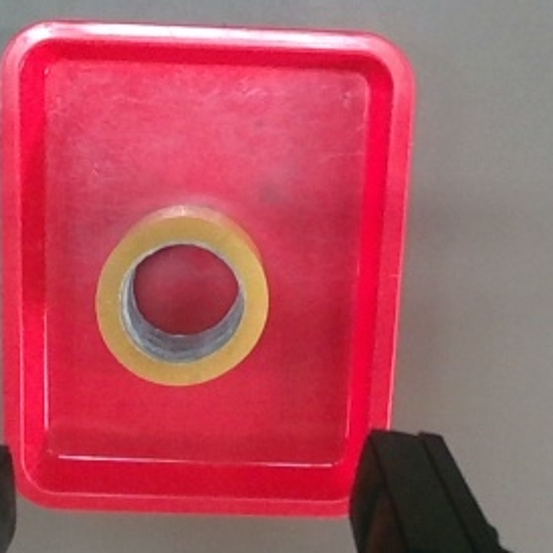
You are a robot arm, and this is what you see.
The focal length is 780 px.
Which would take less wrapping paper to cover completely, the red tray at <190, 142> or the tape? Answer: the tape
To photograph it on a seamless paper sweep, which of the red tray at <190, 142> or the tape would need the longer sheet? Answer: the red tray
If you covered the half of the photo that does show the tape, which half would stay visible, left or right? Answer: right
